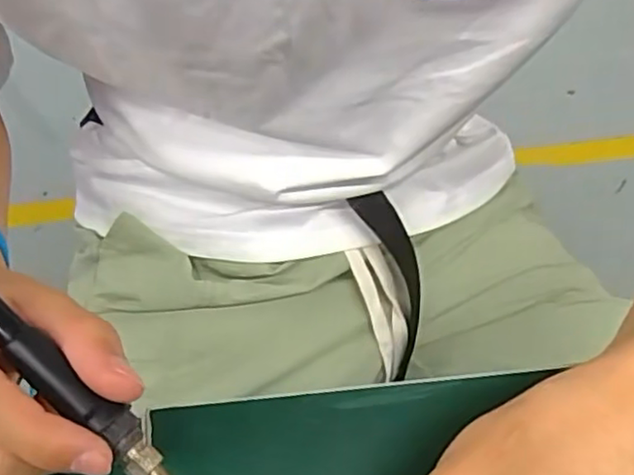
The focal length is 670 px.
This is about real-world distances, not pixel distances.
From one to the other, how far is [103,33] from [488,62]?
0.205m

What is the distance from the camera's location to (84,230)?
1.797 ft

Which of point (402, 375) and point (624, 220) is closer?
point (402, 375)

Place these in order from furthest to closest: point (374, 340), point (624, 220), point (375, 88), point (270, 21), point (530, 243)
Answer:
point (624, 220)
point (530, 243)
point (374, 340)
point (375, 88)
point (270, 21)

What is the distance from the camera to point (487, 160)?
557mm

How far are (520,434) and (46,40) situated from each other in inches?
12.63

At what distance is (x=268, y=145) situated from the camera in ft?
1.518

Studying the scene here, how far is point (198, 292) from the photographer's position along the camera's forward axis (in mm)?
475

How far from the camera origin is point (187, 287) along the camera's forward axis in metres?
0.476

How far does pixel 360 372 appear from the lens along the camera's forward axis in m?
0.502

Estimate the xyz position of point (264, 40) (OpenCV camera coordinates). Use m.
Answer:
(-0.028, -0.096, 0.348)

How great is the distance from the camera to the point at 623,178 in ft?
4.053

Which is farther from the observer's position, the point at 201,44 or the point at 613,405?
the point at 201,44

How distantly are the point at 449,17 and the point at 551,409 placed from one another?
21.8cm

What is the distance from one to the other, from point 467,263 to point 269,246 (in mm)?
155

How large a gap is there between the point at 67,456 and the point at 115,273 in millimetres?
295

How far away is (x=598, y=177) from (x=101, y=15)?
1.063 meters

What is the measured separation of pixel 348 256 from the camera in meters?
0.493

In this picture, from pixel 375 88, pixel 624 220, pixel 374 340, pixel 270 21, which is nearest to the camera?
pixel 270 21

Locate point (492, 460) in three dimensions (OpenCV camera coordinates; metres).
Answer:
(0.055, 0.071, 0.209)

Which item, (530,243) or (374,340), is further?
(530,243)

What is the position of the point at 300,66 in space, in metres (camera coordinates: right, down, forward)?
(-0.011, -0.089, 0.374)

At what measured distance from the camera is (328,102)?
1.347 feet
